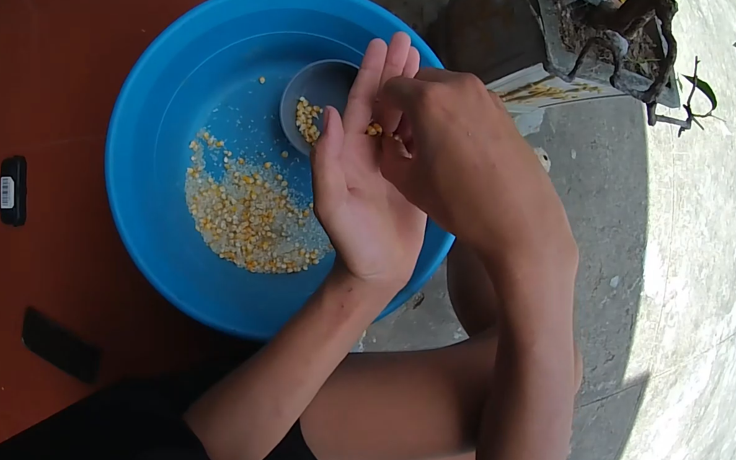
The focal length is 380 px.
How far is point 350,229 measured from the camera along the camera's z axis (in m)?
0.241

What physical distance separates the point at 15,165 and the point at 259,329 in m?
0.469

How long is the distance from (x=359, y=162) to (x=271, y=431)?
23.6cm

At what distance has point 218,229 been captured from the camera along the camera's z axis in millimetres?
461

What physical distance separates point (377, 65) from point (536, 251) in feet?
0.558

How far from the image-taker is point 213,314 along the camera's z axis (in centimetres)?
34.9

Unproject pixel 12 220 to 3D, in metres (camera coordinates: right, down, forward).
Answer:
(-0.534, -0.018, 0.390)

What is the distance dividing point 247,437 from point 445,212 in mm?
244

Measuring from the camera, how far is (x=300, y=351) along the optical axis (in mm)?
274

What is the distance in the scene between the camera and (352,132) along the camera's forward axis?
26.5 cm

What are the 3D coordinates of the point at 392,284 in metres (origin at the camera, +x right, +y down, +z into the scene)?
(0.018, 0.039, 0.273)

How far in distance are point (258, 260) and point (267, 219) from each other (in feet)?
0.180

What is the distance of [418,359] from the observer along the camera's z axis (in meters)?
0.329

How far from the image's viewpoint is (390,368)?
32.3 centimetres

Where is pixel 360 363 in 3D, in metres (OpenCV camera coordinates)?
(-0.004, 0.120, 0.328)

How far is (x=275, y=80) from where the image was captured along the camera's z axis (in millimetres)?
478

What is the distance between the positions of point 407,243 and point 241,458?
0.240 metres

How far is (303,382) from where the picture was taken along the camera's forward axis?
285 mm
